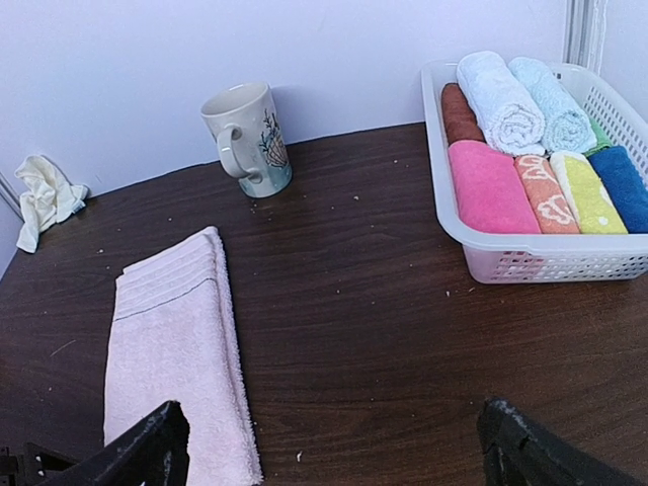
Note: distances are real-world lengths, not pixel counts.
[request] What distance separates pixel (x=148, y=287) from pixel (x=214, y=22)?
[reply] about 36.3 cm
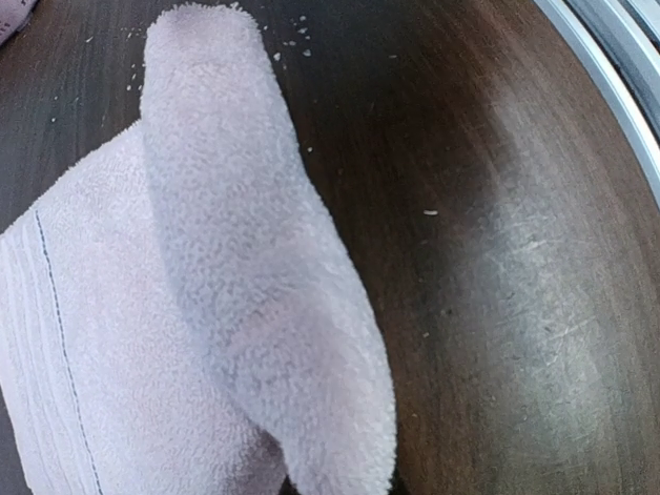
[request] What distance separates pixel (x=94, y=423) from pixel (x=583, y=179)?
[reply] about 20.7 cm
